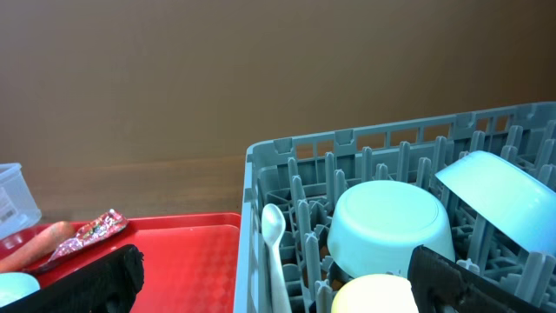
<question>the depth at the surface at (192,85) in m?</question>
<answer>0.598 meters</answer>
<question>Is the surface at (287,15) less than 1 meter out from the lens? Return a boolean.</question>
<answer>True</answer>
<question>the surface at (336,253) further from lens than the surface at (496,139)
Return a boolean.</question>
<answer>False</answer>
